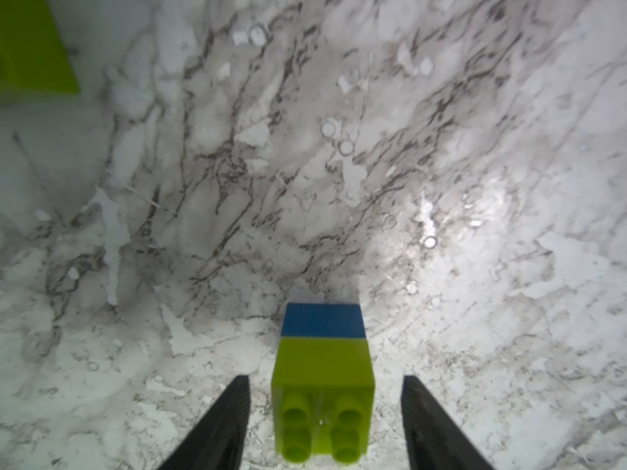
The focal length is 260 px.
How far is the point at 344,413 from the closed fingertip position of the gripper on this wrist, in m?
0.018

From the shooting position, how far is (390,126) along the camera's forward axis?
8.5cm

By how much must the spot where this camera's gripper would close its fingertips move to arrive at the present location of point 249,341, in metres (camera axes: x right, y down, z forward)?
(-0.031, -0.008, 0.023)

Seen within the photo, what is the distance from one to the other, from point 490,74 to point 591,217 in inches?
2.55

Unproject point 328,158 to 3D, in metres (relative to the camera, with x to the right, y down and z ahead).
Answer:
(0.005, -0.024, 0.089)

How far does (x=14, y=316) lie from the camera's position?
11.5 cm

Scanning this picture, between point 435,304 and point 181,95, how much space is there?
118 mm

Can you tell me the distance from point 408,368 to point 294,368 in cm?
6.8

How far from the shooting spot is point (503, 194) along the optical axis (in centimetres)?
9.2

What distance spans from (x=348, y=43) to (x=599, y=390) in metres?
0.188

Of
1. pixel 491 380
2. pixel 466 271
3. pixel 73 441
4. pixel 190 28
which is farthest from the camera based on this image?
pixel 73 441

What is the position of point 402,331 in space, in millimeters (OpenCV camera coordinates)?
(39, 40, 114)

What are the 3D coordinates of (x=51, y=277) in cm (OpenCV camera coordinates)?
(-10.4, 1.6, 10.8)

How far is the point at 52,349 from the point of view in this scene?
12.1 cm

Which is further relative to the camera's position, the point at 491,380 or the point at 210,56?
the point at 491,380

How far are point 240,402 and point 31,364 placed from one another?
0.376 feet

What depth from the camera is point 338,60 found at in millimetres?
79

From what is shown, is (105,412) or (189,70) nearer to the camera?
(189,70)

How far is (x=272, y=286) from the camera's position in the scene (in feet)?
0.352

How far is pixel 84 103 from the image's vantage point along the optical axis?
8.5 cm

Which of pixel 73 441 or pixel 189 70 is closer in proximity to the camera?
pixel 189 70

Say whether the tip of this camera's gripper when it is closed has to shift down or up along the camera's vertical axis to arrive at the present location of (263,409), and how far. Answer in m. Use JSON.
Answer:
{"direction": "down", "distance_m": 0.031}

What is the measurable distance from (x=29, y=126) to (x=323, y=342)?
116 millimetres

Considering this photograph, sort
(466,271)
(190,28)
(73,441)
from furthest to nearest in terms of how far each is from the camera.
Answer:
(73,441), (466,271), (190,28)

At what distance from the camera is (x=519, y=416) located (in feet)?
0.432

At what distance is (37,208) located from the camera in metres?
0.098

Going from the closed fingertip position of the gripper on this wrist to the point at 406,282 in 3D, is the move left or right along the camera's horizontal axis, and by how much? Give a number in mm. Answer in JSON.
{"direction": "right", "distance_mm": 35}
